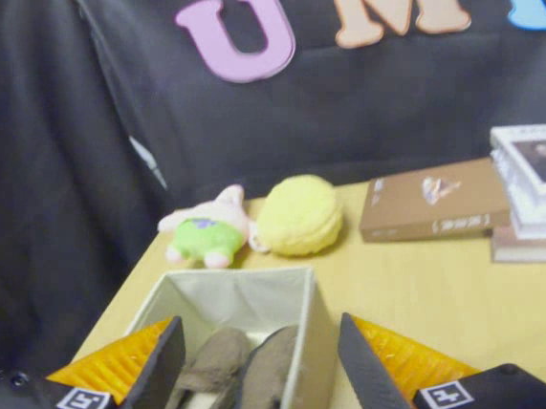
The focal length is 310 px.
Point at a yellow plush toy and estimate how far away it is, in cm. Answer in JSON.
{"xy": [297, 227], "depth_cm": 54.1}
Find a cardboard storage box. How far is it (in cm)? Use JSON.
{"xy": [254, 302], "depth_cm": 37.4}
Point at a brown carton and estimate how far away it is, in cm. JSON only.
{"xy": [437, 202], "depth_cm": 51.5}
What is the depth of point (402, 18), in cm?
63.8
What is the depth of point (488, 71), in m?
0.627
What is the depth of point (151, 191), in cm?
110.0
